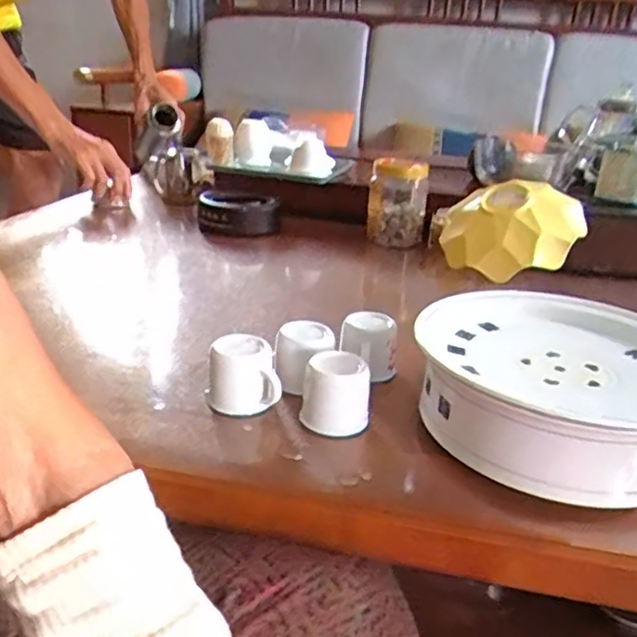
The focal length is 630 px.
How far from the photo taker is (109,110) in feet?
6.798

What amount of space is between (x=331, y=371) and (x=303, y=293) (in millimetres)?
735

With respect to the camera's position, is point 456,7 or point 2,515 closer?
point 2,515

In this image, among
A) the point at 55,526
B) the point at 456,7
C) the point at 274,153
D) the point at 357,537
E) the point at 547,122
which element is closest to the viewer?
the point at 55,526

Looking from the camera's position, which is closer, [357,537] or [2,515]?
[2,515]

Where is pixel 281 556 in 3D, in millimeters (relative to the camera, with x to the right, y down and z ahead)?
(-24, 155, 408)

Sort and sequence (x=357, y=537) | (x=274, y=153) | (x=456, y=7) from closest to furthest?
(x=357, y=537), (x=274, y=153), (x=456, y=7)

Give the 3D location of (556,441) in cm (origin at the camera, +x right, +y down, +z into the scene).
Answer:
(15.2, 7.8, 39.9)

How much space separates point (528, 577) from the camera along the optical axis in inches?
15.66

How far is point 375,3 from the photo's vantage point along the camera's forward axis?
2.550 m

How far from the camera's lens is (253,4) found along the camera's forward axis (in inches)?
98.65

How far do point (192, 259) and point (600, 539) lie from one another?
996 millimetres

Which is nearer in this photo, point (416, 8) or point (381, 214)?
point (381, 214)

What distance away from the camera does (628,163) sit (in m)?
1.003

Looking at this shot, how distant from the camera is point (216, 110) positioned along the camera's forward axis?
2428 mm

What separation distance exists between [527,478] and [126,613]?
0.273 m

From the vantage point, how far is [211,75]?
2.481m

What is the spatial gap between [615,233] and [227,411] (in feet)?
2.046

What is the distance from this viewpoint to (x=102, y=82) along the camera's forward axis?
2070 millimetres

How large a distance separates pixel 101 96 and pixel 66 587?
2099 mm

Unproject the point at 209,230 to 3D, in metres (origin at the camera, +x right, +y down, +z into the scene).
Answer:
(-0.174, -0.140, 0.999)

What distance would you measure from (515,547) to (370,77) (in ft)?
7.743

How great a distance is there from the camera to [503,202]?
0.892 m
